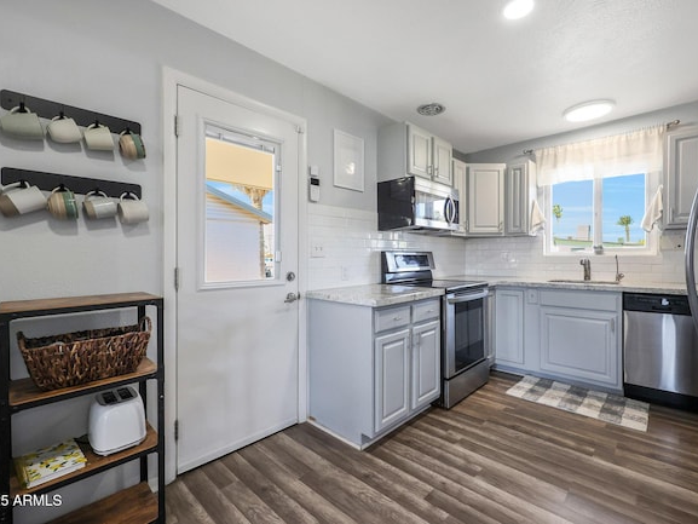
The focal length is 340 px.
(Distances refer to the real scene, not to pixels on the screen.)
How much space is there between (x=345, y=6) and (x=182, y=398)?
7.42 ft

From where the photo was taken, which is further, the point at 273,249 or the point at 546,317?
the point at 546,317

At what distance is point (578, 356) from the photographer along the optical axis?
9.54 ft

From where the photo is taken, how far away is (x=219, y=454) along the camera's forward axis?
204 centimetres

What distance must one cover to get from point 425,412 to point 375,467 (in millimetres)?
804

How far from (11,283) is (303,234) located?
1480 mm

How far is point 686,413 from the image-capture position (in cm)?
243

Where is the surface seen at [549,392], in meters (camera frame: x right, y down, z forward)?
(1.74, 1.13, 2.88)

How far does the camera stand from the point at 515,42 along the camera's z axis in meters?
2.04

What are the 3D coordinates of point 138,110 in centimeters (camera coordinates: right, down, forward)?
(-104, -75, 173)

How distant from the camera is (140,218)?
1667 millimetres

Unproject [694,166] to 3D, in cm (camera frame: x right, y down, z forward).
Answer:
(276, -76, 260)

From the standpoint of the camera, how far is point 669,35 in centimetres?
193

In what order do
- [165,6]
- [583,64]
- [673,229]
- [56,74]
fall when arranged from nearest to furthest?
[56,74], [165,6], [583,64], [673,229]

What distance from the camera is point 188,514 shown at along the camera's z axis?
1.60 meters

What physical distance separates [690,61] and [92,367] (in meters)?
3.77

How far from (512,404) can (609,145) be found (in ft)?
8.65

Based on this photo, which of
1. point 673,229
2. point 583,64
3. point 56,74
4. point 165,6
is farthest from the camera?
point 673,229

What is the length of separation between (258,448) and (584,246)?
3.56m

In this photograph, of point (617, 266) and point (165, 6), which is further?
point (617, 266)

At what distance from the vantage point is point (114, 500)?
5.14 ft

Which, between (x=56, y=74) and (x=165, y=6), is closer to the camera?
(x=56, y=74)

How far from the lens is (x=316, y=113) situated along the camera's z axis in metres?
2.56
